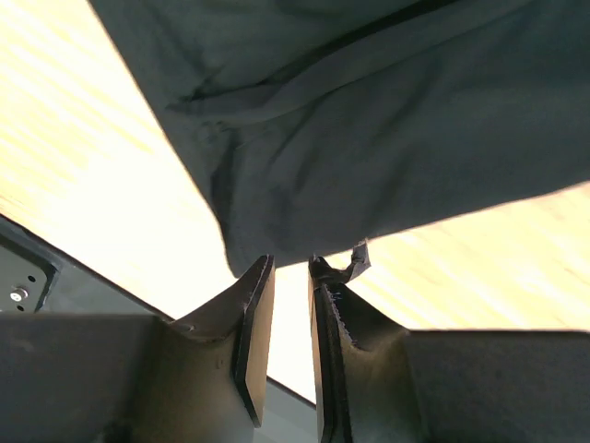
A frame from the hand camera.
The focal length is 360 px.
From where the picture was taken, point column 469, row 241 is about 20.1 centimetres away.
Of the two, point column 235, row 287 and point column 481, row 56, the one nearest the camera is point column 235, row 287.
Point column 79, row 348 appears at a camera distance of 3.3 centimetres.
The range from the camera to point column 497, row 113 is 16.4 centimetres.
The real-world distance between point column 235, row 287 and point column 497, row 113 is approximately 14.2 centimetres.
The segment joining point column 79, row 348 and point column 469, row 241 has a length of 20.5 centimetres.
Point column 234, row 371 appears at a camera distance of 6.2 centimetres.
